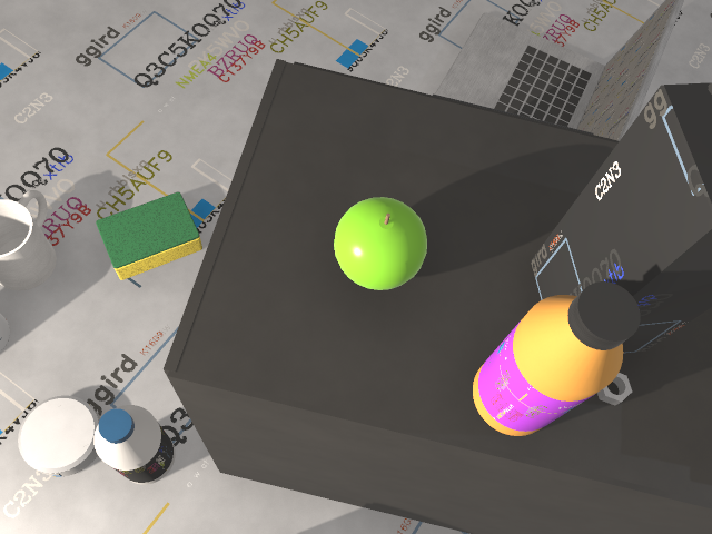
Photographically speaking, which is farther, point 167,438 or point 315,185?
point 167,438

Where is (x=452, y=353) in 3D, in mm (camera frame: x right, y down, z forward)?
(65, 58, 462)

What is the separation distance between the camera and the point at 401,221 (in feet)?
1.432

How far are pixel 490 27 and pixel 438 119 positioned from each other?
64.6cm

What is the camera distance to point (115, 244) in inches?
33.64

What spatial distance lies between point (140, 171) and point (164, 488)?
0.426 m

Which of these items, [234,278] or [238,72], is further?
[238,72]

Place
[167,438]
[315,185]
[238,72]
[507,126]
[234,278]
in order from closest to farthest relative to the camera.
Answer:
[234,278] < [315,185] < [507,126] < [167,438] < [238,72]

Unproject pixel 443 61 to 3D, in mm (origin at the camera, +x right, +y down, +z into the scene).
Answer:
(139, -325, 1085)

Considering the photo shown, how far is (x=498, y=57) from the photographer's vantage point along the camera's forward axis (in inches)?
42.70

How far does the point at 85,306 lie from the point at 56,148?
0.244m

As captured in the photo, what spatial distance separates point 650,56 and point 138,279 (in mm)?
713

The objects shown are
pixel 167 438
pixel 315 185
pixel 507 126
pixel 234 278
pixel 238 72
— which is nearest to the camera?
pixel 234 278

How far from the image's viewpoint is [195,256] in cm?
90.2

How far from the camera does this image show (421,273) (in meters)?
0.485

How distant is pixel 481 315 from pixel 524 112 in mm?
649

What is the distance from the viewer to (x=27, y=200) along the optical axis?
0.827 metres

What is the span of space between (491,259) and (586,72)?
718 mm

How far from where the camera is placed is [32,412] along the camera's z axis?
2.511ft

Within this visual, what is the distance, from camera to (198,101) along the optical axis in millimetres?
1008

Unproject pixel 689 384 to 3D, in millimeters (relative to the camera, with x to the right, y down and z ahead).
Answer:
(229, 81, 468)

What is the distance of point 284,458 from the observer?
61.5 cm

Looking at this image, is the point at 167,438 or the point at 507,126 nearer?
the point at 507,126
